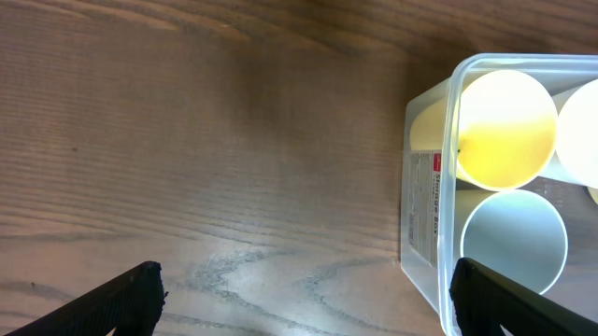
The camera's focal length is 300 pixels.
- How far in the gripper's pointing direction does the yellow cup at 507,111 lie beyond the fingertips? Give it in m.
- 0.146 m
- How far off is the container at 563,71 from the hand's fingertips? Give it in m.
- 0.222 m
- Find the gripper displacement, left-right and up-down in the camera view, that aligns it with the yellow cup at 507,111. Give it in m.
- right 0.151 m and up 0.013 m
- Does reaching the label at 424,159 mean moving the hand left or right?
- right
- if the hand moves 0.06 m straight ahead, does it still fall short of the label
Yes or no?
- yes
